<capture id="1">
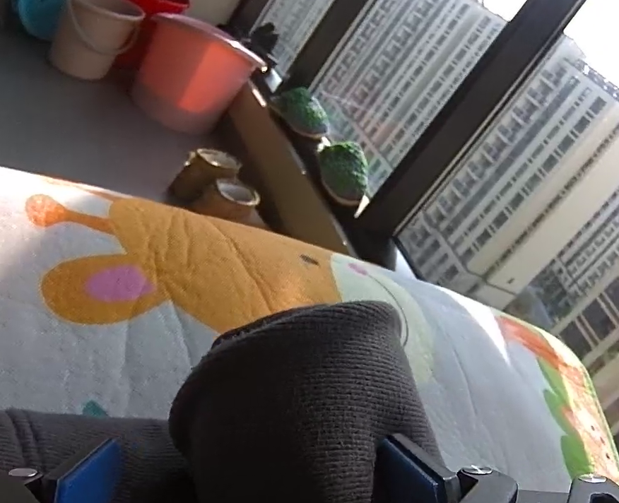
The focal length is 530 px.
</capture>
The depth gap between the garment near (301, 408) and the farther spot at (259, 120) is 148.4 cm.
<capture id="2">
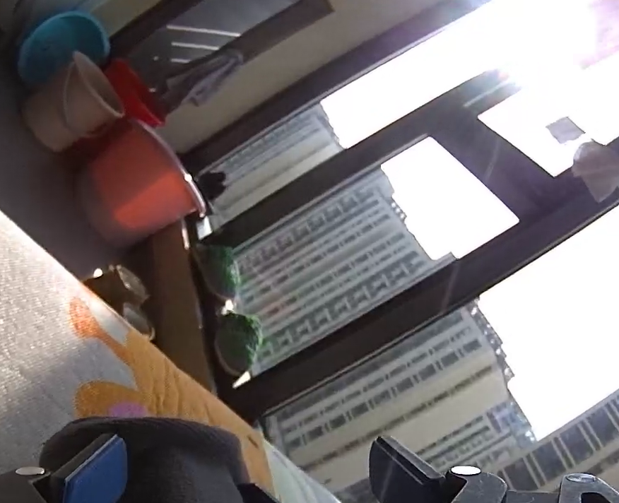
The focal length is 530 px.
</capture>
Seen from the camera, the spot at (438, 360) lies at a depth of 120.9 cm.
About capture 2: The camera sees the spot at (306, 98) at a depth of 219.9 cm.
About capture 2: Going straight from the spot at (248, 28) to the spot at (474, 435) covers 173.7 cm.
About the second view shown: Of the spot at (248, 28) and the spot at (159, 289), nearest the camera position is the spot at (159, 289).
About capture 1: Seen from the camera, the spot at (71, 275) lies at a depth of 23.6 cm.
